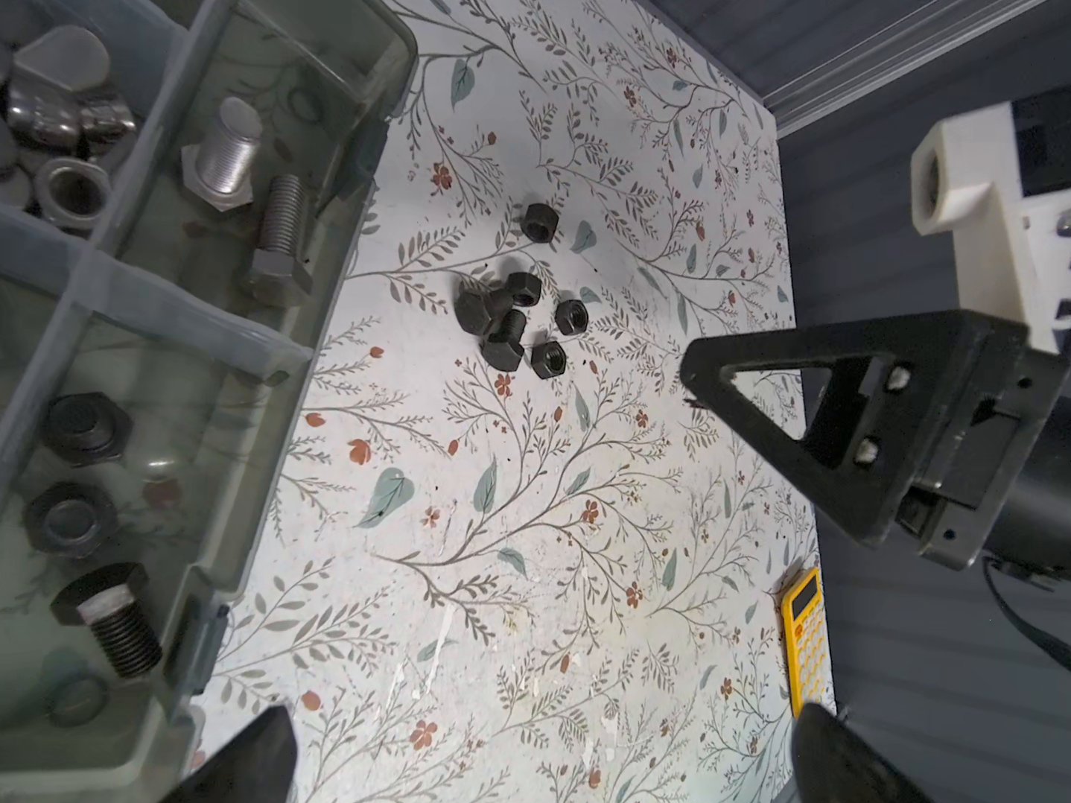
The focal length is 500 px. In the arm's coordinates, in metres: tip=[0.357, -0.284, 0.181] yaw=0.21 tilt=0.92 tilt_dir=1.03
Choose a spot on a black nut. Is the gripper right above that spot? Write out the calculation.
Black nut: pixel (88, 426)
Where the gripper would land: (277, 623)
Error right in the image ≈ -0.068 m
Error up in the image ≈ 0.067 m
Image right, in the arm's axes = (cos(yaw), sin(yaw)) = (cos(0.21), sin(0.21)) = (0.978, 0.208)
Image up, in the arm's axes = (-sin(yaw), cos(yaw)) = (-0.208, 0.978)
Move = error right × image right + error up × image up = -0.068 × (0.978, 0.208) + 0.067 × (-0.208, 0.978) = (-0.080, 0.051) m
Goal = tip + move = (0.357, -0.284) + (-0.080, 0.051) = (0.277, -0.233) m
Distance to move = √((-0.080)² + 0.051²) = 0.095 m
Lined up (within 0.02 m)? 0.095 ≥ 0.02, so no
